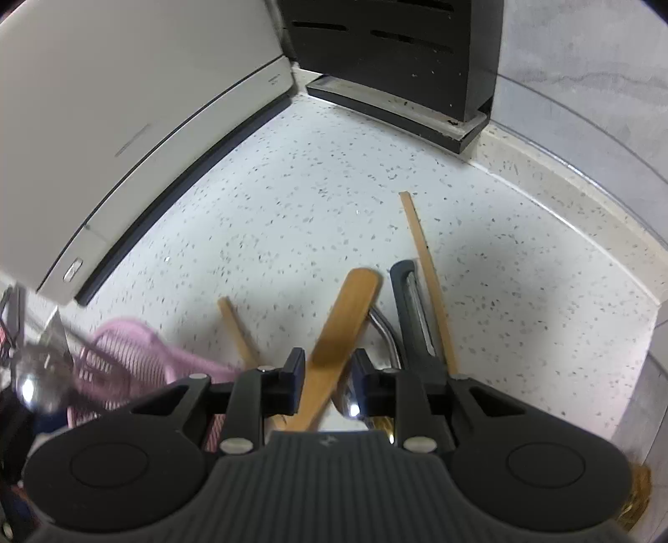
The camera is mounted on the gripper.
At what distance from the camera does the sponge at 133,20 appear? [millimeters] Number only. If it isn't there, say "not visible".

not visible

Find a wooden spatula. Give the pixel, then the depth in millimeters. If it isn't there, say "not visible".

342,329, 190 millimeters

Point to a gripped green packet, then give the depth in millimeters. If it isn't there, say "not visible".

not visible

